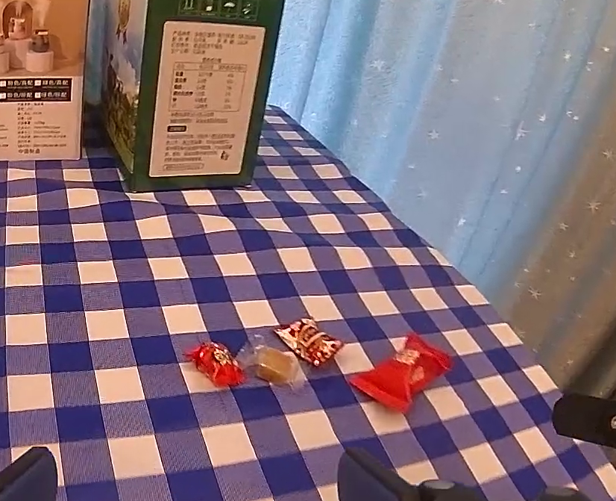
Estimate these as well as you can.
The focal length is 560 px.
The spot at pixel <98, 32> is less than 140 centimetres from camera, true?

Yes.

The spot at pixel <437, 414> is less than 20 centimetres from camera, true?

No.

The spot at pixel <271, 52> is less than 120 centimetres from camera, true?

Yes.

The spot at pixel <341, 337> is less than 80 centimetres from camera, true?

Yes.

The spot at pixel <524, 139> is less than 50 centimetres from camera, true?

No.

